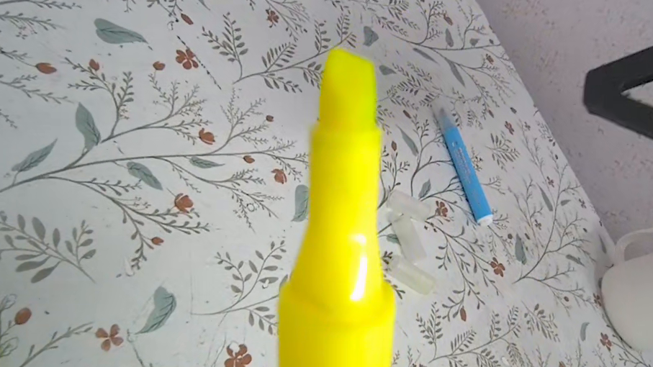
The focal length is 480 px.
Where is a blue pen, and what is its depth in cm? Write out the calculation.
Pixel: (455, 145)
Edges: (442, 110), (486, 224)
Apparent size = √((486 − 442)² + (224 − 110)²) = 122 px
Actual size ≈ 11.7 cm
Depth = focal length × actual size ÷ apparent size = 480 × 11.7 ÷ 122 = 46.0 cm
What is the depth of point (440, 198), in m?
0.425
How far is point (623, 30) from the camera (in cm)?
62.5
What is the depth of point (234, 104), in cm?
33.3
